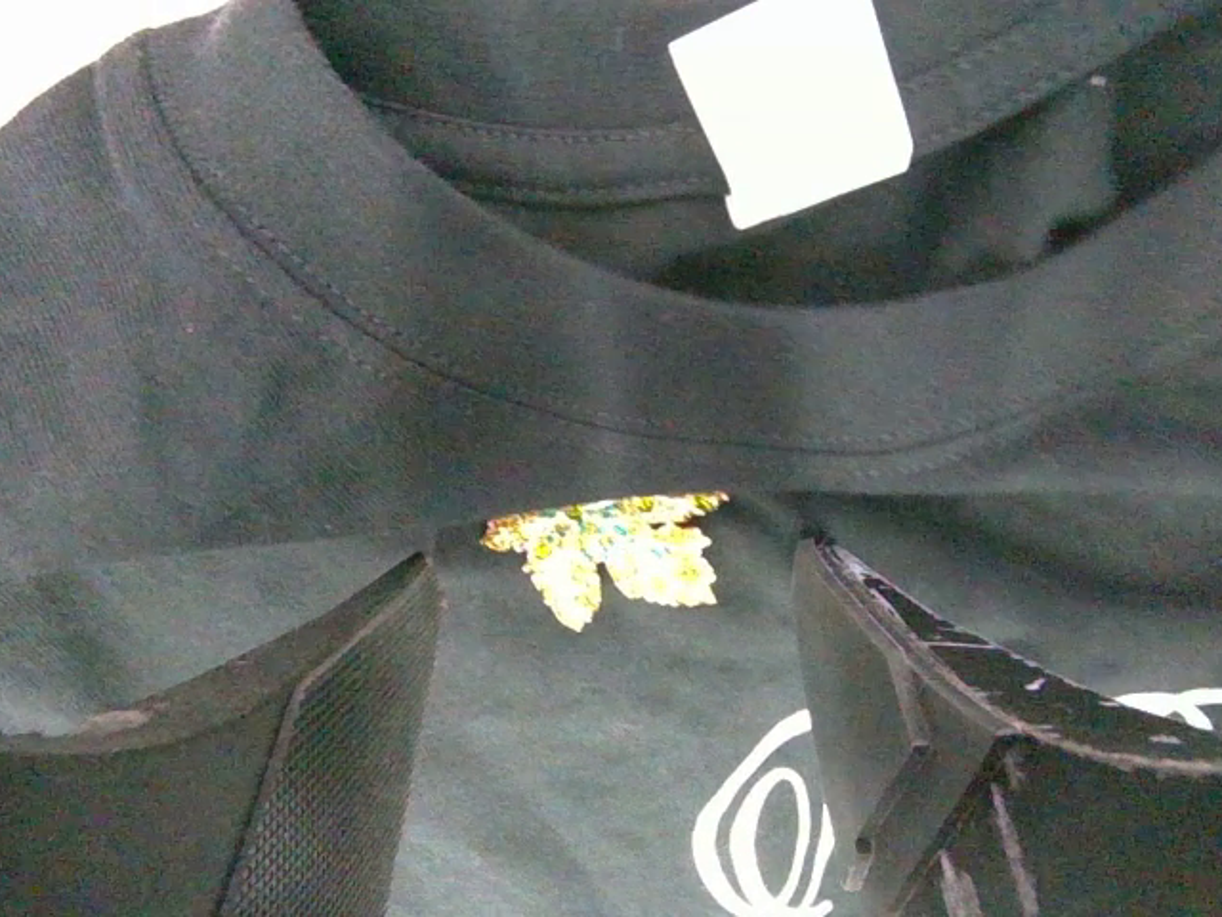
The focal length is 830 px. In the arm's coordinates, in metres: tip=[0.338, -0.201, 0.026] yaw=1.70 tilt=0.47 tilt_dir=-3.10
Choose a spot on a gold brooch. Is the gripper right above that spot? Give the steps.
Gold brooch: pixel (627, 535)
Going straight down, the gripper lands at: (624, 546)
Gap right in the picture ≈ 0.000 m
Gap up in the picture ≈ 0.002 m
Picture right, in the arm's axes = (cos(yaw), sin(yaw)) = (cos(1.70), sin(1.70)) = (-0.129, 0.992)
Picture up, in the arm's axes = (-sin(yaw), cos(yaw)) = (-0.992, -0.129)
Move = gap right × picture right + gap up × picture up = 0.000 × (-0.129, 0.992) + 0.002 × (-0.992, -0.129) = (-0.002, 0.000) m
Target = tip + move = (0.338, -0.201) + (-0.002, 0.000) = (0.336, -0.201) m
Length of the move = √((-0.002)² + 0.000²) = 0.002 m
Lined up (within 0.02 m)? 0.002 < 0.02, so yes
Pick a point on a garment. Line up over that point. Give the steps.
Garment: pixel (277, 323)
Going straight down, the gripper lands at: (624, 546)
Gap right in the picture ≈ -0.058 m
Gap up in the picture ≈ 0.043 m
Picture right, in the arm's axes = (cos(yaw), sin(yaw)) = (cos(1.70), sin(1.70)) = (-0.129, 0.992)
Picture up, in the arm's axes = (-sin(yaw), cos(yaw)) = (-0.992, -0.129)
Move = gap right × picture right + gap up × picture up = -0.058 × (-0.129, 0.992) + 0.043 × (-0.992, -0.129) = (-0.035, -0.063) m
Target = tip + move = (0.338, -0.201) + (-0.035, -0.063) = (0.303, -0.264) m
Length of the move = √((-0.035)² + (-0.063)²) = 0.072 m
Already lined up (within 0.02 m)? 0.072 ≥ 0.02, so no
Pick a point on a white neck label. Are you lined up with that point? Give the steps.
White neck label: pixel (783, 71)
Going straight down, the gripper lands at: (624, 546)
Gap right in the picture ≈ 0.024 m
Gap up in the picture ≈ 0.081 m
Picture right, in the arm's axes = (cos(yaw), sin(yaw)) = (cos(1.70), sin(1.70)) = (-0.129, 0.992)
Picture up, in the arm's axes = (-sin(yaw), cos(yaw)) = (-0.992, -0.129)
Move = gap right × picture right + gap up × picture up = 0.024 × (-0.129, 0.992) + 0.081 × (-0.992, -0.129) = (-0.083, 0.013) m
Target = tip + move = (0.338, -0.201) + (-0.083, 0.013) = (0.255, -0.188) m
Length of the move = √((-0.083)² + 0.013²) = 0.084 m
Lined up (within 0.02 m)? 0.084 ≥ 0.02, so no
